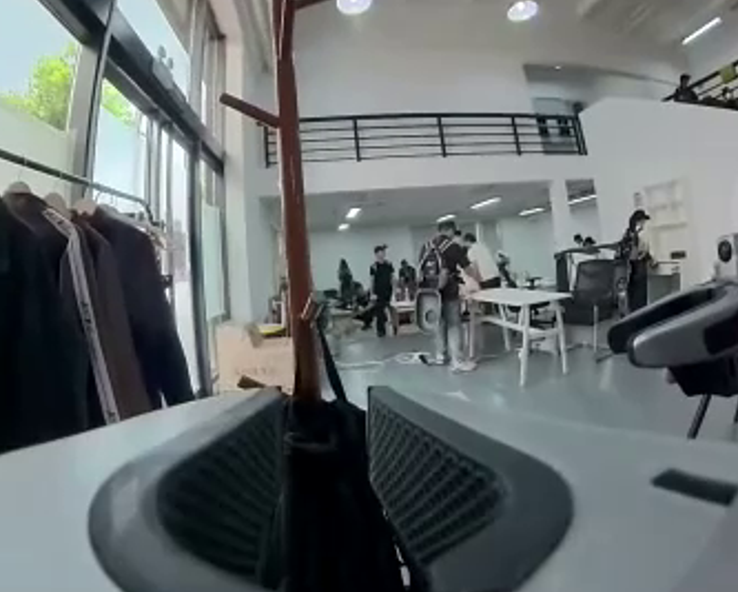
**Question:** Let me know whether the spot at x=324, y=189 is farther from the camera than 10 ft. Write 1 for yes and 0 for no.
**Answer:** 1

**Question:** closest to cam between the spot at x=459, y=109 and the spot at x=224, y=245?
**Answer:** Closer: the spot at x=224, y=245

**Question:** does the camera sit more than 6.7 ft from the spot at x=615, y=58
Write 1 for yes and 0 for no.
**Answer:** 1

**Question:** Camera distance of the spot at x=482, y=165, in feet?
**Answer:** Its depth is about 16.9 ft.

